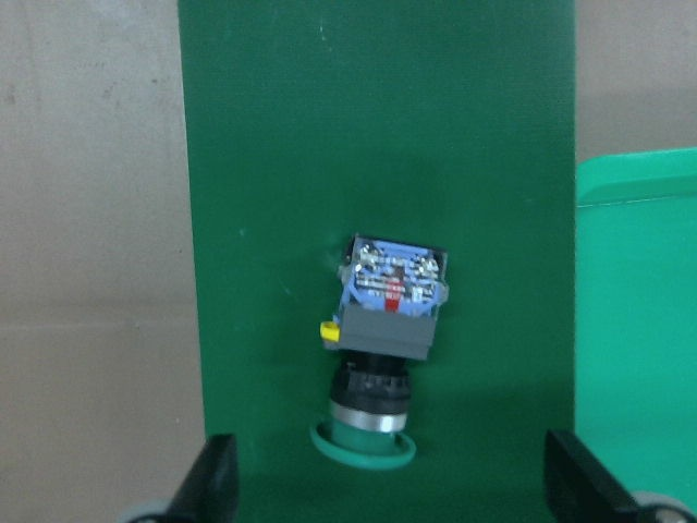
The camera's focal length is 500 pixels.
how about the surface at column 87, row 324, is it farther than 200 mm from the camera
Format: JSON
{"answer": true}
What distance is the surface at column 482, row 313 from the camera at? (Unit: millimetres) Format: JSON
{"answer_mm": 195}
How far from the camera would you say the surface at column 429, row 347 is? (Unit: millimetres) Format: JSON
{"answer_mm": 179}
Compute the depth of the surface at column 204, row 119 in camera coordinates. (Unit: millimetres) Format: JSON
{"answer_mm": 179}
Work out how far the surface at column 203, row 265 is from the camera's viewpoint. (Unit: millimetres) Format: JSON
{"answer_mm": 183}
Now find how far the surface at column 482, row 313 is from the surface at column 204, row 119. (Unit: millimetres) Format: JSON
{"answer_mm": 126}
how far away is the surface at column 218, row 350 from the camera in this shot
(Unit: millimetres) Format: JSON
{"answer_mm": 187}
